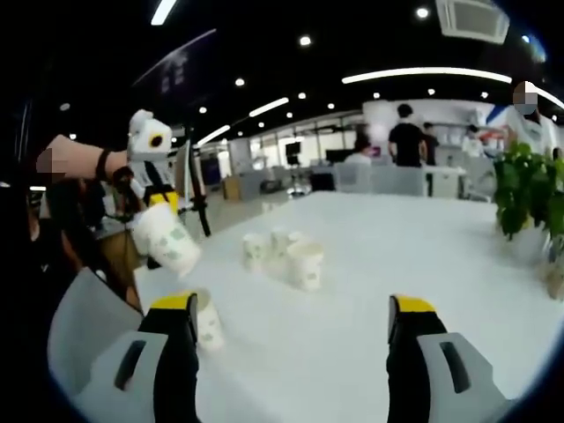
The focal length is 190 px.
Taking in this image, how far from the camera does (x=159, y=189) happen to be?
24.3cm

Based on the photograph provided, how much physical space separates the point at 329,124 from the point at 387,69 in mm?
2804

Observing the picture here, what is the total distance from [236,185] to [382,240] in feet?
16.67

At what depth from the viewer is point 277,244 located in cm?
46.9

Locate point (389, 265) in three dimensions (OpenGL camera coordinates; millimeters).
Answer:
(232, -123, -388)

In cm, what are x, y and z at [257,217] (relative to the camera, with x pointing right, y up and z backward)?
(-16.5, -1.6, -92.0)

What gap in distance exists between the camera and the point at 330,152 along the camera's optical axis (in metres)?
5.14

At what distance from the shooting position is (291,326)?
27.2 centimetres

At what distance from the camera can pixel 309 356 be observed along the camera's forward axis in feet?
0.69

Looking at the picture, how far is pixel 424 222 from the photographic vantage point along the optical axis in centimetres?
57.3

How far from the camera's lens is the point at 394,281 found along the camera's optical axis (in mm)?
332

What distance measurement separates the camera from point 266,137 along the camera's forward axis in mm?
5475

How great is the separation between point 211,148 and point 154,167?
5894mm

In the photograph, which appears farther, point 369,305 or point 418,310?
point 369,305

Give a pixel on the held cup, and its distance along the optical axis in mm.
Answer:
(168, 240), 187 mm

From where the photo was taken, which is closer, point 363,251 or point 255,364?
point 255,364

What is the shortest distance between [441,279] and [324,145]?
5.62 metres

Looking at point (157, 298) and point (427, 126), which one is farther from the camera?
point (427, 126)
